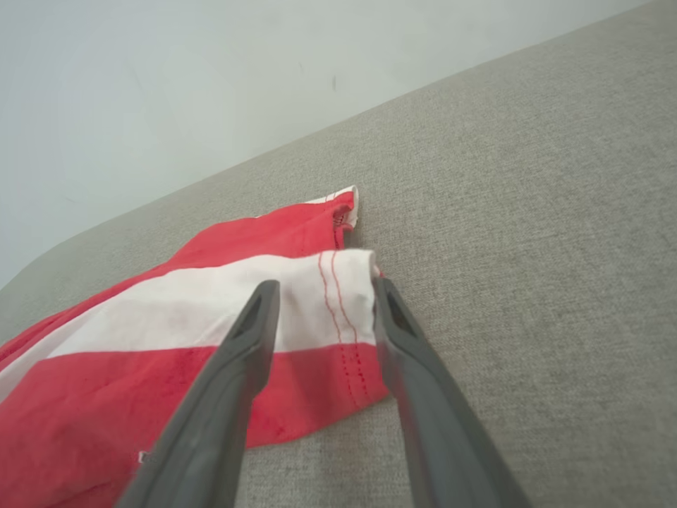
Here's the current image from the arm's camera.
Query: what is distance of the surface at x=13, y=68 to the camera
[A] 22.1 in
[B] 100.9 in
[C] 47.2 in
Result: [A]
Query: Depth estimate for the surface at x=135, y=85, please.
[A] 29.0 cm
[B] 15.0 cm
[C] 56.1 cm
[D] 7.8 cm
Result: [C]
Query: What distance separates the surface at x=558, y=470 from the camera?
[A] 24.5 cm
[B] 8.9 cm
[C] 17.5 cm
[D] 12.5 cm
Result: [B]
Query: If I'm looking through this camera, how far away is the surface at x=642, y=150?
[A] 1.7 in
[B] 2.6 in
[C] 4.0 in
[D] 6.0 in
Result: [D]
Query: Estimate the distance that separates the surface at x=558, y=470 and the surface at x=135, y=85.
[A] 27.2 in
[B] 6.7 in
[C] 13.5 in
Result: [A]
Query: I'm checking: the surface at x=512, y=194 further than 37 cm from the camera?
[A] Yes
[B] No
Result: [B]
